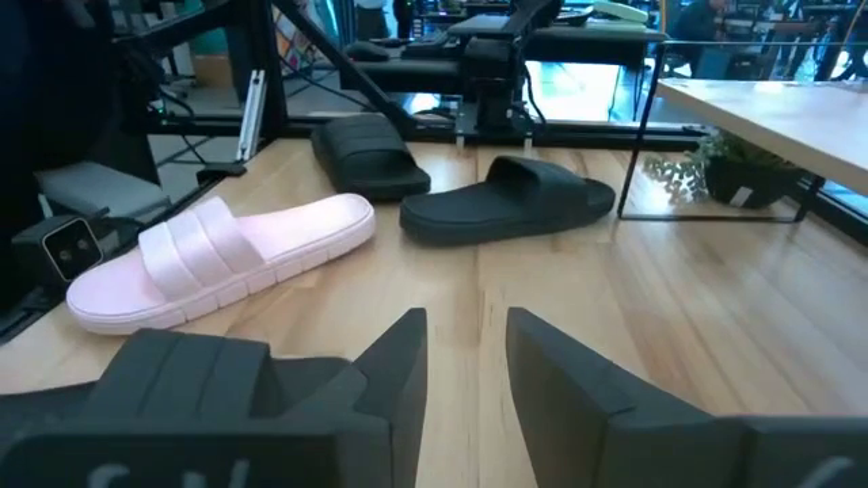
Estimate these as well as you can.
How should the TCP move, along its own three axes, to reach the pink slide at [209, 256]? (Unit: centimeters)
17.4 cm left / 6.5 cm down / 20.3 cm forward.

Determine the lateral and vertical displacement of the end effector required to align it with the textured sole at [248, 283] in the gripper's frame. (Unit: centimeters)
15.5 cm left / 9.4 cm down.

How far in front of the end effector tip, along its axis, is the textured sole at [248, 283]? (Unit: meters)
About 0.218 m.

